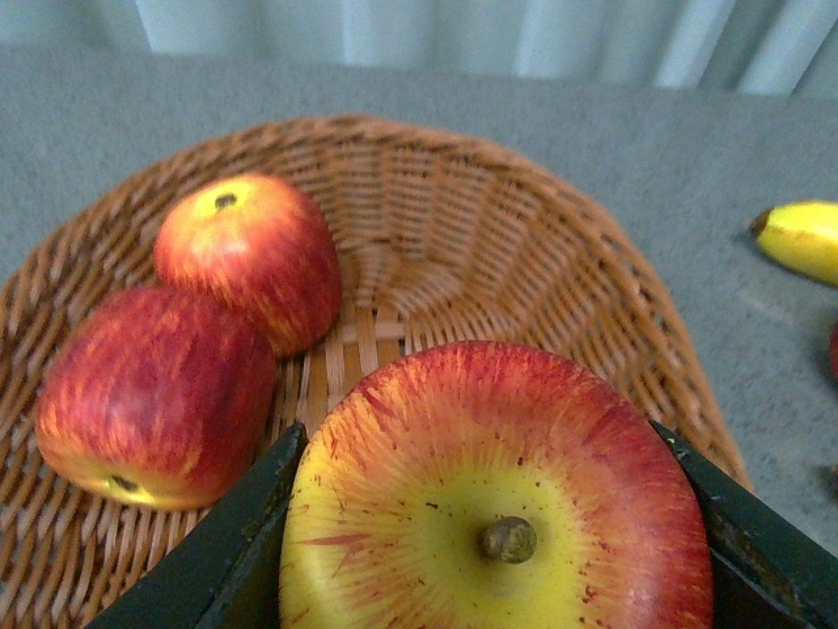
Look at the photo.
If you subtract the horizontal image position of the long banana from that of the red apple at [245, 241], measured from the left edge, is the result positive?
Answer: no
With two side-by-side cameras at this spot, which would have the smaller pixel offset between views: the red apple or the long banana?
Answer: the long banana
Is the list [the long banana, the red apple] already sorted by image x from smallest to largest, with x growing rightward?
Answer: no
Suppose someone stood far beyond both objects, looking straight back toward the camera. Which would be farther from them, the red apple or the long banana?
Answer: the red apple
